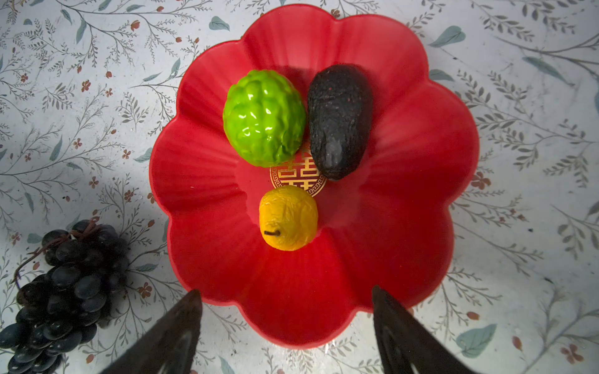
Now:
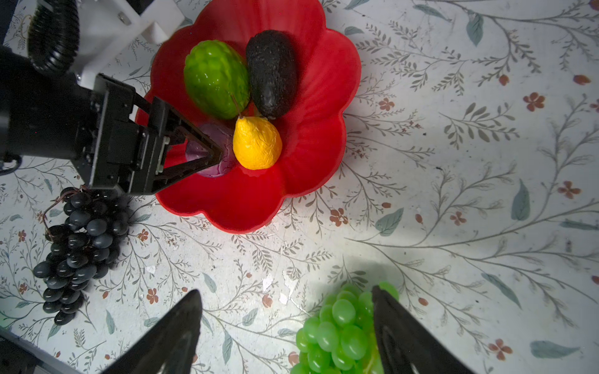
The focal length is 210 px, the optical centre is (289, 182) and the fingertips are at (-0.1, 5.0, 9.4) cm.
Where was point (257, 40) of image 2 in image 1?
[329, 78]
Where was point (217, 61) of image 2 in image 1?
[274, 103]
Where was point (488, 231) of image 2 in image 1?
out of view
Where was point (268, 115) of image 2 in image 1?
[331, 177]
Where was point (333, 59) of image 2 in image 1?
[432, 120]
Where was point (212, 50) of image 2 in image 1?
[269, 87]
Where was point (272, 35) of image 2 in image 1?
[349, 74]
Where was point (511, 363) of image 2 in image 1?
out of view
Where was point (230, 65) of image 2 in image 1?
[289, 109]
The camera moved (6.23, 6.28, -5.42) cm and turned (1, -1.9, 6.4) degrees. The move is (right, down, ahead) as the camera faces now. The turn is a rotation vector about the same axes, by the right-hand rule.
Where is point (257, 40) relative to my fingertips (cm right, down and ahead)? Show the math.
Match in image 1: (329, 78)
Lens distortion: small
Corrected for the turn = (329, 78) rotated by (-1, 1.9, -6.4) degrees = (324, 78)
Disparity in x = 324 - 257 = 67 px
Pixels from centre = 324 - 289 = 35 px
Depth = (focal length * move right - pixels from centre * move ahead) / disparity = (210 * 6.23 - 35 * (-5.42)) / 67 = (1308.3 - (-189.7)) / 67 = 1498 / 67 = 22.4 cm
Right of the camera ≈ -3.4 cm
Down from the camera ≈ -14.2 cm
Offset = (right, down, depth) - fingertips = (-3.4, -14.2, 22.4) - (-0.1, 5.0, 9.4) = (-3.3, -19.2, 13.0) cm
Is that point where the fingertips would close? no
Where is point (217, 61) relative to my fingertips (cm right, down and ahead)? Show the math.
Match in image 1: (274, 103)
Lens distortion: small
Corrected for the turn = (274, 103) rotated by (-1, 1.9, -6.4) degrees = (273, 109)
Disparity in x = 273 - 217 = 56 px
Pixels from centre = 273 - 289 = -16 px
Depth = (focal length * move right - pixels from centre * move ahead) / disparity = (210 * 6.23 - (-16) * (-5.42)) / 56 = (1308.3 - 86.72) / 56 = 1221.58 / 56 = 21.8 cm
Right of the camera ≈ -7.4 cm
Down from the camera ≈ -11.8 cm
Offset = (right, down, depth) - fingertips = (-7.4, -11.8, 21.8) - (-0.1, 5.0, 9.4) = (-7.3, -16.8, 12.4) cm
Is that point where the fingertips would close? no
